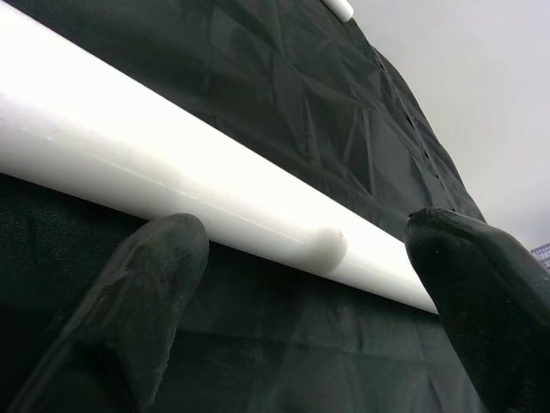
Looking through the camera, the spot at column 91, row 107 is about 8.7 cm away.
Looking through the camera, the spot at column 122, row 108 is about 9.2 cm away.
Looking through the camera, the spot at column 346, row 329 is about 14.3 cm away.
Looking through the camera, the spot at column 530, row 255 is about 6.6 cm away.
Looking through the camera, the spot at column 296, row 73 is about 25.4 cm away.
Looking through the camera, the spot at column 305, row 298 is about 13.7 cm away.
